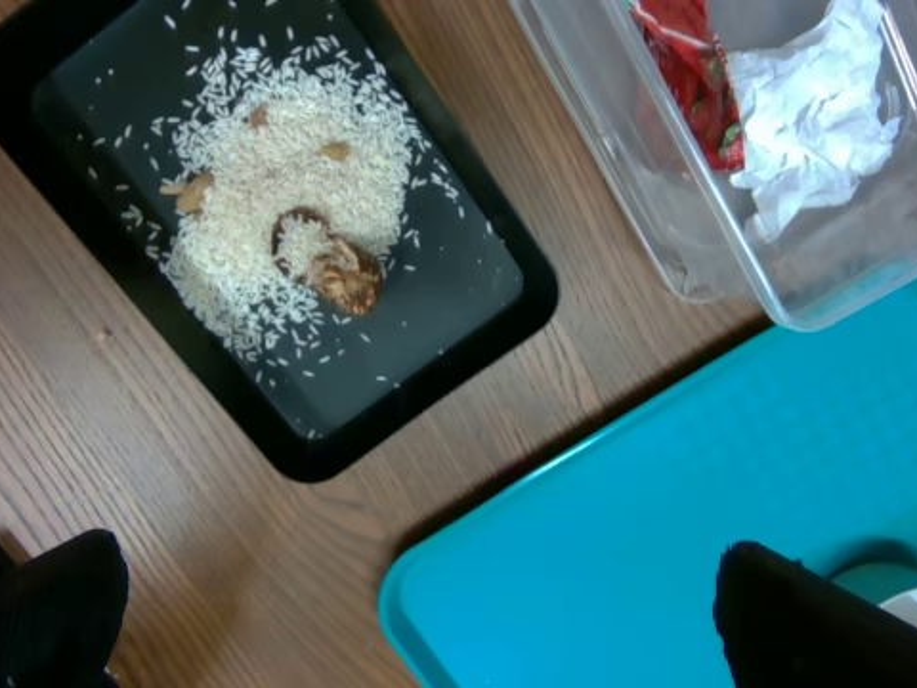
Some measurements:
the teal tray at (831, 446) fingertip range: 41.1 centimeters
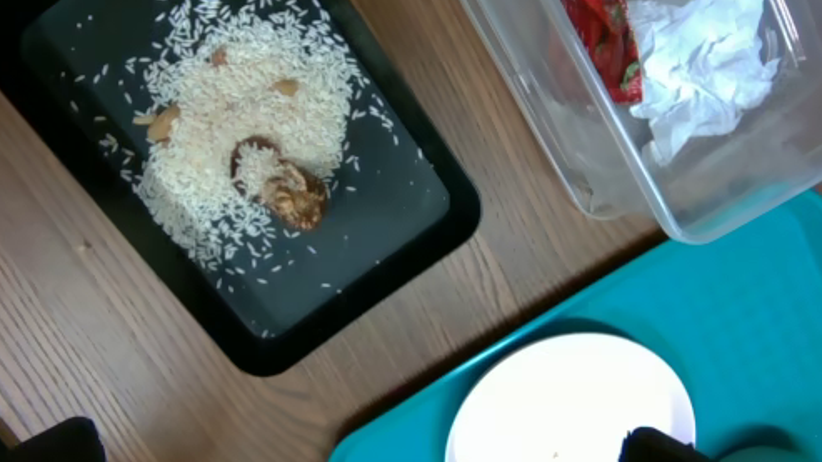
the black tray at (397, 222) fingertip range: 27.8 centimeters
